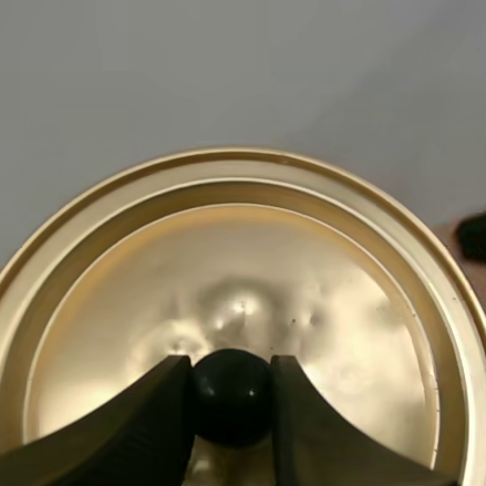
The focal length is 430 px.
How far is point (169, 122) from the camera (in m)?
0.23
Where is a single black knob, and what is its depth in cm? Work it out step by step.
Pixel: (233, 397)
Opposite edges: (231, 349), (231, 446)
Size in pixels = 446 − 349 = 97 px
Actual size ≈ 2.6 cm
Depth = focal length × actual size / size in pixels = 430 × 2.6 / 97 = 11.5 cm
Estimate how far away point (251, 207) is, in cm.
15.9
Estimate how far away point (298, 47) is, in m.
0.23
